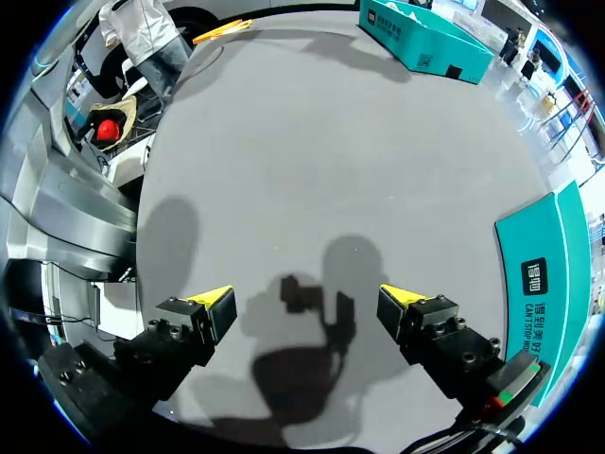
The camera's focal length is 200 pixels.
* **the surface at (308, 272) z distance from camera:** 23.3 cm.
* **greater camera distance (the surface at (418, 111), the surface at (299, 335)):** The surface at (418, 111).
* **shallower of the surface at (246, 200) and the surface at (192, 69):** The surface at (246, 200).
* **the surface at (288, 127) distance from viewpoint:** 30.1 cm.
* **measured depth of the surface at (342, 119):** 30.0 cm.
